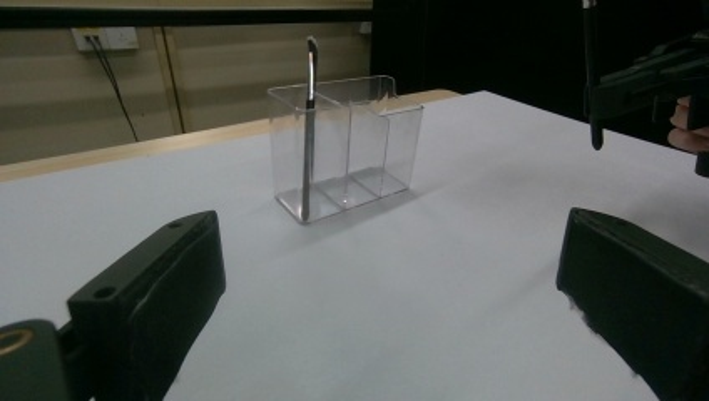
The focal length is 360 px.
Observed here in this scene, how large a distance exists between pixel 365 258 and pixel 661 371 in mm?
219

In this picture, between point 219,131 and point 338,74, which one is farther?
point 338,74

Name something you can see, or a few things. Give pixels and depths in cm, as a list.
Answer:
- standing brush (308, 126): 26.0 cm
- organiser (348, 149): 28.5 cm

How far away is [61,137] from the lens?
1192 mm

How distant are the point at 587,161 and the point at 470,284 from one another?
31.1 centimetres

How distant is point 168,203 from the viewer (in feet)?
1.06

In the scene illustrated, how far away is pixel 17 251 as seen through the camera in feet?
0.85

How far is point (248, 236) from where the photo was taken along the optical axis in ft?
0.95

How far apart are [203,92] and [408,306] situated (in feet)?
4.77

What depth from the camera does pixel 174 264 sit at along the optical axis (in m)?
0.07

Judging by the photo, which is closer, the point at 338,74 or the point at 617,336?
the point at 617,336

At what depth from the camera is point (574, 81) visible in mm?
1012

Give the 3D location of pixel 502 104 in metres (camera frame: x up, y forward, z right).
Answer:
(0.170, 0.639, 0.260)

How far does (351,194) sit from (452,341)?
151mm

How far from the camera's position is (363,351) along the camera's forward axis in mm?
209

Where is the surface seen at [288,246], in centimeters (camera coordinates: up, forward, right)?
(-3.6, 28.3, -5.2)

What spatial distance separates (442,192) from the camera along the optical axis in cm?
36.8

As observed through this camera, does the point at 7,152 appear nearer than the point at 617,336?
No
